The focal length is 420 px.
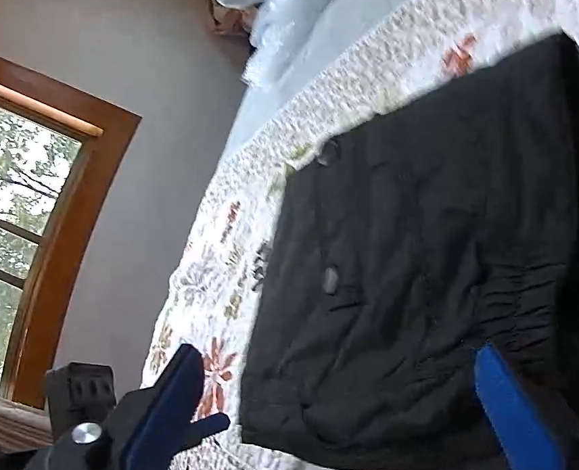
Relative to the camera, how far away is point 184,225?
173.4cm

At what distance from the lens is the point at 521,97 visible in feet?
0.450

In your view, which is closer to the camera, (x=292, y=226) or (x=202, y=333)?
(x=292, y=226)

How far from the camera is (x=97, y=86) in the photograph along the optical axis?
1.697 metres

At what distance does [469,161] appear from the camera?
156mm

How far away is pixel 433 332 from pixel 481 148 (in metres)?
0.077

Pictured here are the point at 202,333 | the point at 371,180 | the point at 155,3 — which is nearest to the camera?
the point at 371,180

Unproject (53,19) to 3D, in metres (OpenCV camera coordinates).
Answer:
(-1.219, -1.060, 1.632)

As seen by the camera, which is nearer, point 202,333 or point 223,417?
point 223,417

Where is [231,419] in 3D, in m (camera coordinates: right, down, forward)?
(-0.075, 0.223, 0.466)

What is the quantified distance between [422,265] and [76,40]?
2.109m

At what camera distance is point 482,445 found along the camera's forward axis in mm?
135

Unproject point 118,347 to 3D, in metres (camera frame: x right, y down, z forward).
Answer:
(-0.677, 0.434, 1.486)

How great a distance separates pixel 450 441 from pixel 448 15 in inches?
16.66

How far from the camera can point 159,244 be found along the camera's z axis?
166.5 cm

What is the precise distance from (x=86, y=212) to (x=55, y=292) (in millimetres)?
352

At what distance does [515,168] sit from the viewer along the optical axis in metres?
0.135

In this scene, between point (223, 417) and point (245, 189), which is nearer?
point (223, 417)

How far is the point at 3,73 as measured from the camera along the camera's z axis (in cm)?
149.8

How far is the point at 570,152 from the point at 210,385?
1.846 ft

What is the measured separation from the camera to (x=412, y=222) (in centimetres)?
18.1

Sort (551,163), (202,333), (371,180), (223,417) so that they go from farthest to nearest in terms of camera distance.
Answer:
(202,333), (223,417), (371,180), (551,163)

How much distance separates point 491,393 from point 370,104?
444 millimetres
